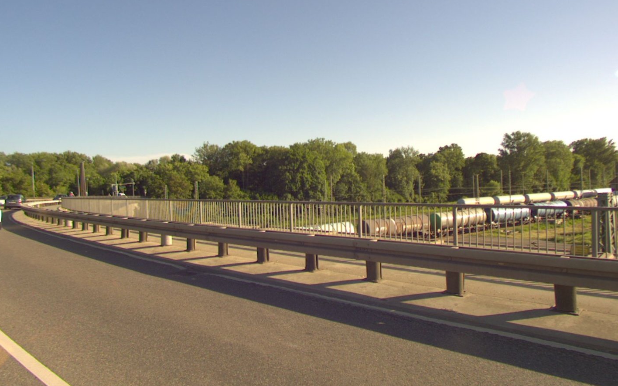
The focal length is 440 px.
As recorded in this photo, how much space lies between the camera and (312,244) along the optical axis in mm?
7244

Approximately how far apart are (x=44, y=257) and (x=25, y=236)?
6570 millimetres

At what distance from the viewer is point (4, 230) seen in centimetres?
1804

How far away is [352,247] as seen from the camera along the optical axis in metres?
6.73

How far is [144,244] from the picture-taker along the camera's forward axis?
37.9 feet

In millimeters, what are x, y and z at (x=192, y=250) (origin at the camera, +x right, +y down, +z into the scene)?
(-2744, 1311, 10225)

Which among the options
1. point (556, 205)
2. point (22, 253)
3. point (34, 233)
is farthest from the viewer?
point (34, 233)

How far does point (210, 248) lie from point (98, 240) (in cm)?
471

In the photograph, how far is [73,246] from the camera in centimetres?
1227

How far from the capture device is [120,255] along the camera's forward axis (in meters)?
10.3

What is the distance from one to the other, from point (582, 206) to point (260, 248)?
567 centimetres

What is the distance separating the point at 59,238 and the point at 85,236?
3.00 feet

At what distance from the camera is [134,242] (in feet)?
39.1

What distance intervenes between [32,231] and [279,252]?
1294 cm

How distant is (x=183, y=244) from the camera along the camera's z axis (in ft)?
36.2

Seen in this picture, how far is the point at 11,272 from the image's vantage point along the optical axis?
26.1 ft

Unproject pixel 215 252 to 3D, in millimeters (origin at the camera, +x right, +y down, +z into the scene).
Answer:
(-2099, 1289, 9685)

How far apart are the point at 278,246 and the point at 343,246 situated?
1400 millimetres

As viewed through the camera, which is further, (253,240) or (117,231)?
(117,231)

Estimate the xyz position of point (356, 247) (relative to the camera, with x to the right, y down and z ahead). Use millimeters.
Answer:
(709, 805, 6640)

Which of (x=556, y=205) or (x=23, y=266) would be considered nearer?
(x=556, y=205)

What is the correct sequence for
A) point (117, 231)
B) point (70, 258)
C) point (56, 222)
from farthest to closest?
point (56, 222) > point (117, 231) > point (70, 258)

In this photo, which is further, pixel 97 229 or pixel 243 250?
pixel 97 229
